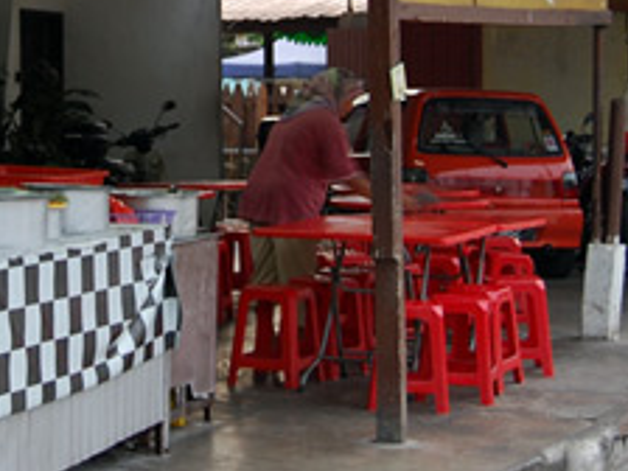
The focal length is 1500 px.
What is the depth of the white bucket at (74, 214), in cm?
647.7
